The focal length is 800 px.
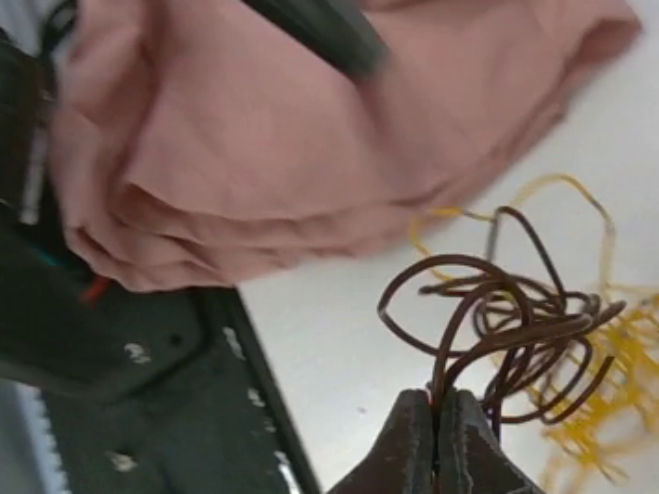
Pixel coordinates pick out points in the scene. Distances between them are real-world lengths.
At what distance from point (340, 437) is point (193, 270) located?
0.382ft

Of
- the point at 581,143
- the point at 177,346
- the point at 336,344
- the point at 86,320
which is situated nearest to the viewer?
the point at 86,320

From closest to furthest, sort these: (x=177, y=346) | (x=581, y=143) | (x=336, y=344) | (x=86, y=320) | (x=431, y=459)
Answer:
1. (x=431, y=459)
2. (x=86, y=320)
3. (x=581, y=143)
4. (x=336, y=344)
5. (x=177, y=346)

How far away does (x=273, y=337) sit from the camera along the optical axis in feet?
1.287

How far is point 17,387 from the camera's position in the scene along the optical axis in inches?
17.86

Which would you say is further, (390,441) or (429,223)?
(429,223)

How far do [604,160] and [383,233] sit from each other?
10.3 cm

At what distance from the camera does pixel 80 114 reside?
39.4 cm

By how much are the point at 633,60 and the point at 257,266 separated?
202mm

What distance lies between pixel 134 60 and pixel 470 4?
0.170 meters

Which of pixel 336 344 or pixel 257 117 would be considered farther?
pixel 257 117

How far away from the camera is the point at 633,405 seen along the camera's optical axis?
30.4cm

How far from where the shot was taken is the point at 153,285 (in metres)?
0.414

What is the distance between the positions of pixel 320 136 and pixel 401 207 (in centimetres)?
5.1

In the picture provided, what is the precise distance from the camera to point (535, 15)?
1.205ft

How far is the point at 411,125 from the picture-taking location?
0.381 meters

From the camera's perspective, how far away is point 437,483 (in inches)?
3.85

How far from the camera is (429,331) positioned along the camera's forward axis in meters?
0.356

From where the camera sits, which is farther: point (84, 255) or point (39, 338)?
point (84, 255)

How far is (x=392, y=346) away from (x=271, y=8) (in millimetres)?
272

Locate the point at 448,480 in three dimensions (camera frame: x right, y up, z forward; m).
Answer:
(0.015, -0.029, 0.097)

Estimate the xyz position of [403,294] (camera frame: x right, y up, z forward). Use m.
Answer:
(0.035, -0.022, 0.368)

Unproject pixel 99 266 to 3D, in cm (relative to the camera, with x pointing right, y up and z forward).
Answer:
(-10.7, -1.0, 39.9)
